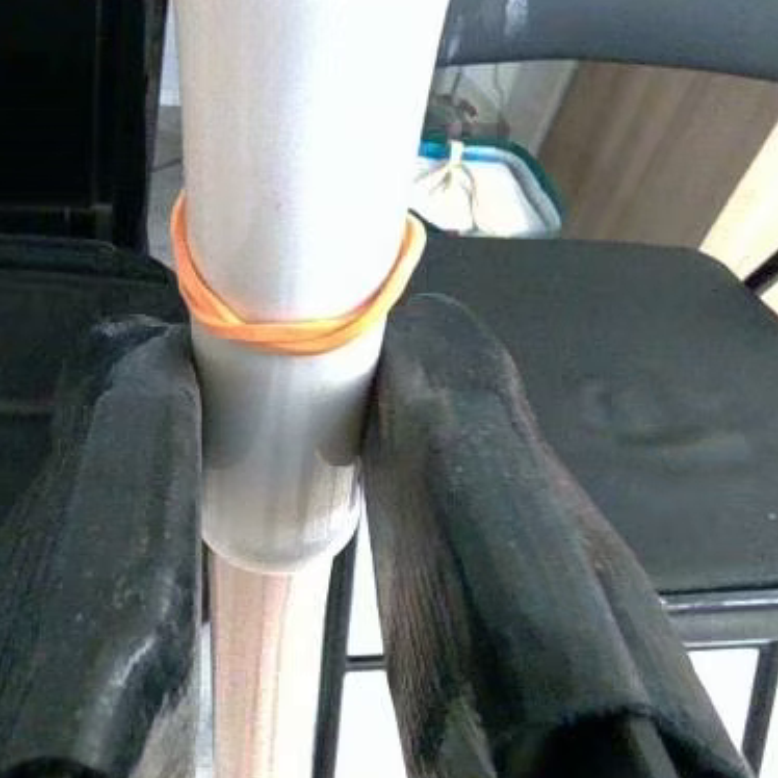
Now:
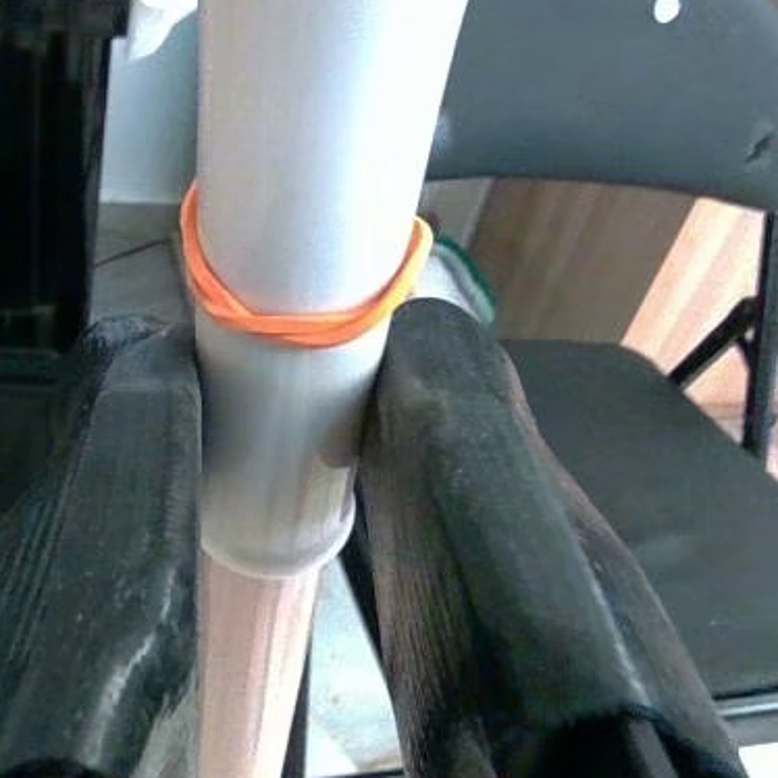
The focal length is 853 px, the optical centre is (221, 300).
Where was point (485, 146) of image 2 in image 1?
[563, 27]
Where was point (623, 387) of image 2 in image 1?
[695, 292]
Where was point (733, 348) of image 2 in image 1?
out of view
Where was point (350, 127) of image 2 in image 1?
moved
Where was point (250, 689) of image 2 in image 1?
moved
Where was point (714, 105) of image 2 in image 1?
out of view
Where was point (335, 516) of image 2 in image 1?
on the gripper
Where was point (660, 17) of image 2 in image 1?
out of view
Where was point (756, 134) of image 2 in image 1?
out of view
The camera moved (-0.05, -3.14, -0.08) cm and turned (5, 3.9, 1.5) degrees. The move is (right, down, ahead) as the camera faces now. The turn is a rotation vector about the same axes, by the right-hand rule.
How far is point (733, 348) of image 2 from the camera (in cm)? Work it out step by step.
In image 1: out of view, so can't triangulate
Depth ≈ 80.8 cm
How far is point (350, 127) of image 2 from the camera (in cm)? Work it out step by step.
In image 1: it moved, so can't triangulate
Depth ≈ 6.8 cm
